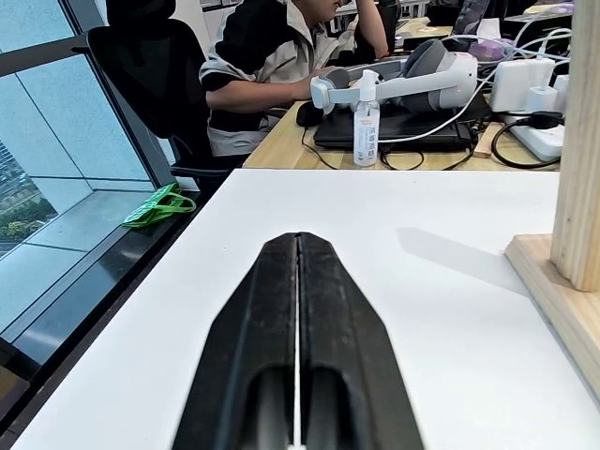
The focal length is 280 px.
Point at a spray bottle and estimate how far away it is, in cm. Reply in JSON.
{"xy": [366, 121], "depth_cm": 43.4}
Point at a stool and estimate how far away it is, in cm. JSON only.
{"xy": [573, 188], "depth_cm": 19.3}
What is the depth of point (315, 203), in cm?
40.2
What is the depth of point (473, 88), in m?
0.496
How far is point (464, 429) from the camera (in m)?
0.185
